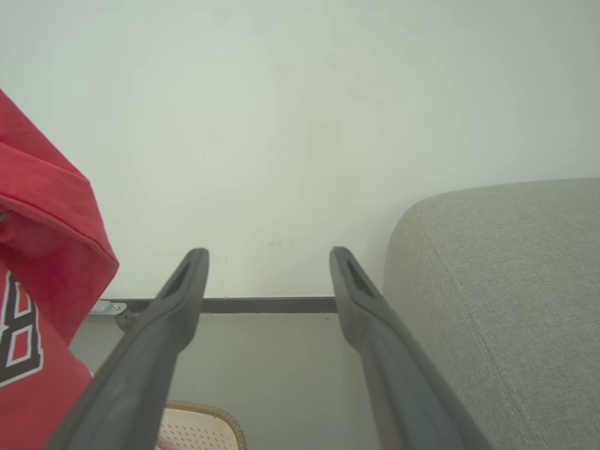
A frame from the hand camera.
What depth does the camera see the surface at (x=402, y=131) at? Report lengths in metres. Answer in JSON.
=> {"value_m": 0.545}
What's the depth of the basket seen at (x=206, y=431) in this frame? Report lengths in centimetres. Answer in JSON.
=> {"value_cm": 42.2}
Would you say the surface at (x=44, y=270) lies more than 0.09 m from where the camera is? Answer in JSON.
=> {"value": true}
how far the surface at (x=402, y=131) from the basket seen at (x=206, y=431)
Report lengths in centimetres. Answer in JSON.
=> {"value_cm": 58.2}
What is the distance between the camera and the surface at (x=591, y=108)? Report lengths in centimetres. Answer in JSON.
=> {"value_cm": 48.9}
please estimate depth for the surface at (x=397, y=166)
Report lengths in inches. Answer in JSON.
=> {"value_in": 22.6}
